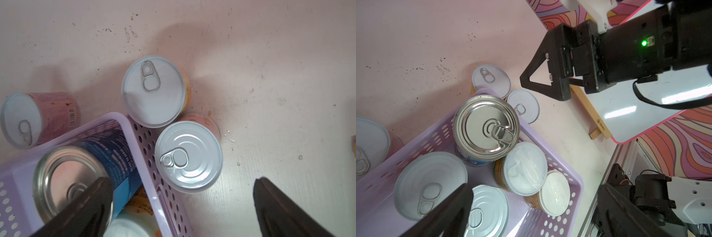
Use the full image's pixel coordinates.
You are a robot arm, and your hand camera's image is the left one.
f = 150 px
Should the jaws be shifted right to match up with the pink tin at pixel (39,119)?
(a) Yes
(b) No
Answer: (b) No
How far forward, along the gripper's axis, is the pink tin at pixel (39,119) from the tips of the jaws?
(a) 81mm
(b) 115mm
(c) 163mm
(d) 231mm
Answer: (b) 115mm
